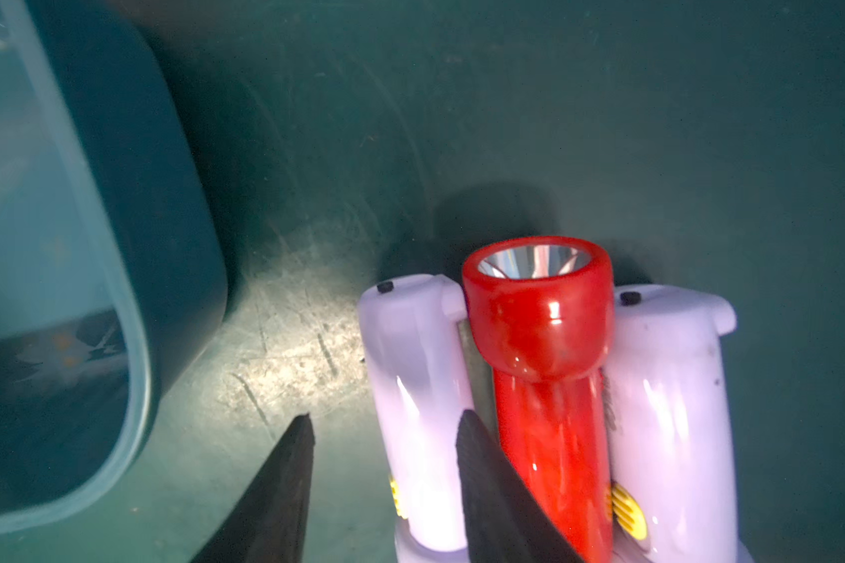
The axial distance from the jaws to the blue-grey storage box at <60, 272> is 6.9 cm.
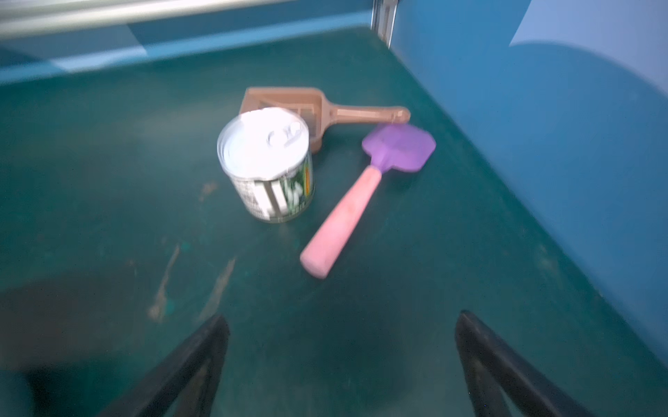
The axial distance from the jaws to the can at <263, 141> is 13.9 cm.
